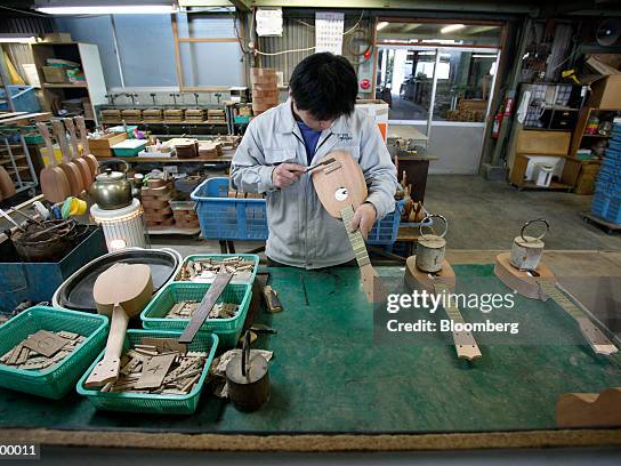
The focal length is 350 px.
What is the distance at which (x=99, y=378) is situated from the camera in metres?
0.97

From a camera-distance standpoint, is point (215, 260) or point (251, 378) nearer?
point (251, 378)

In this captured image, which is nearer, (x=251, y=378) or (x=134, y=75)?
(x=251, y=378)

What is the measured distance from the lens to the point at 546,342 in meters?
1.36

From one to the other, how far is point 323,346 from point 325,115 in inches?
35.6

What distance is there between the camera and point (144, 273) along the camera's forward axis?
4.43 ft

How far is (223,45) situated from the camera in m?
6.32

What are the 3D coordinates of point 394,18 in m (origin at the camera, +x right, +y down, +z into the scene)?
(1.47, -3.73, 6.04)

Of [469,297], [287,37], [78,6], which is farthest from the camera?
[287,37]

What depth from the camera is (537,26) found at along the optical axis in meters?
6.04

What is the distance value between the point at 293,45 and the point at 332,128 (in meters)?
5.34

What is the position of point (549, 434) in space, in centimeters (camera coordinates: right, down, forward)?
(35, 29, 50)

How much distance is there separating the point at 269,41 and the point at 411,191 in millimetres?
4029

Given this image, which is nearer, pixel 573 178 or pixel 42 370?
pixel 42 370

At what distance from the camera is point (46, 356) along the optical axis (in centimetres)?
113

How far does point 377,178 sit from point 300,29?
554 centimetres

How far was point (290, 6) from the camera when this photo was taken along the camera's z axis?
5599mm

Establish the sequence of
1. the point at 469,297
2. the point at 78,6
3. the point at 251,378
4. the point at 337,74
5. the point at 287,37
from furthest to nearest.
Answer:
the point at 287,37 > the point at 78,6 > the point at 469,297 > the point at 337,74 > the point at 251,378

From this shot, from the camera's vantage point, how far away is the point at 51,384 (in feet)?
3.38

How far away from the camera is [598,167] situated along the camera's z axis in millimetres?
5917

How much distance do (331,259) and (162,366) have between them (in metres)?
0.95

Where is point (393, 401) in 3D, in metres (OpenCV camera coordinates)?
(0.26, 0.53, 1.10)

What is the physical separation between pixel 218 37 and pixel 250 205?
4.93m
